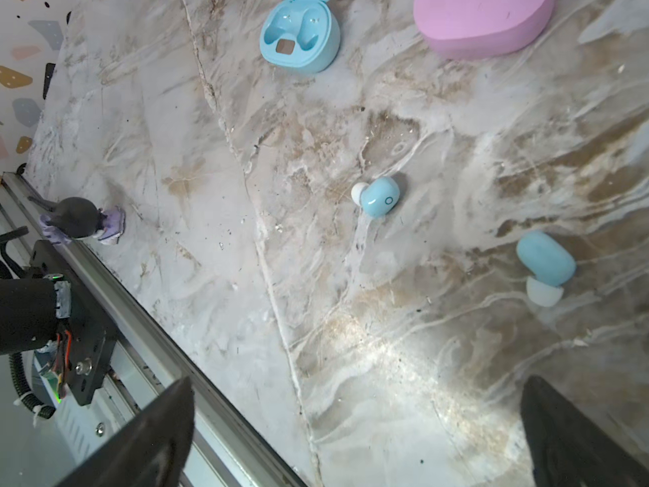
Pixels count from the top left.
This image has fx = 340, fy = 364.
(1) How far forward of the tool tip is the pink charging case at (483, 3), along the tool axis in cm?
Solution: 9.9 cm
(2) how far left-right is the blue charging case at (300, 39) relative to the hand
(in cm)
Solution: 3.2 cm to the left
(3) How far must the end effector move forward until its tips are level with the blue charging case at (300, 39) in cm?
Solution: 16.6 cm
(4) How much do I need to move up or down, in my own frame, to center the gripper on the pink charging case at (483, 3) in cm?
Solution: 9.4 cm up
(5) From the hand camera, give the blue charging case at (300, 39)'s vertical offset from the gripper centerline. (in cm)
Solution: 7.9 cm up
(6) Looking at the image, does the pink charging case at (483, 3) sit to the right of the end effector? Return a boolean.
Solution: true
